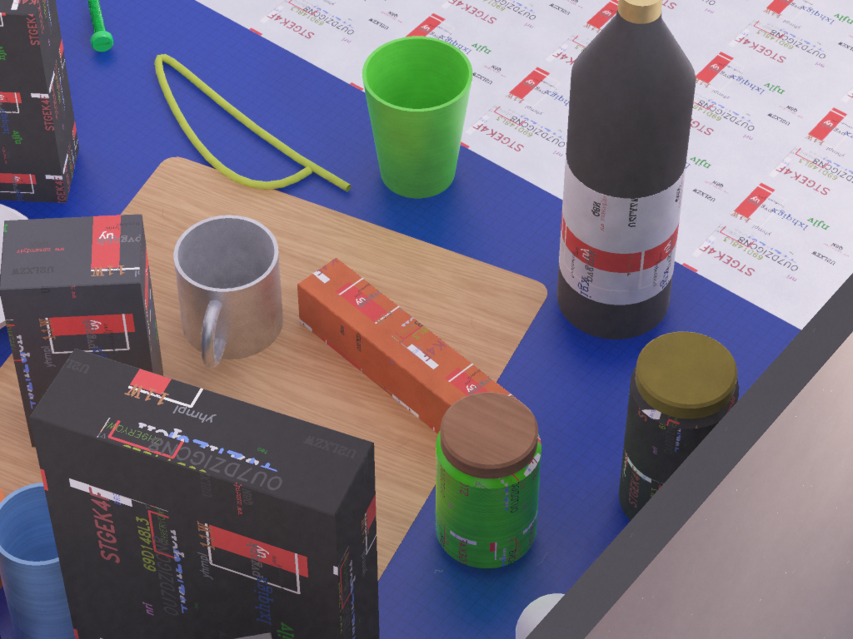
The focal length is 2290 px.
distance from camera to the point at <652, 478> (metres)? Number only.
1.58
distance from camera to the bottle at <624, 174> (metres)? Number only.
1.62
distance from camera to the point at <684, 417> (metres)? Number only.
1.53
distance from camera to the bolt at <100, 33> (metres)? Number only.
1.96
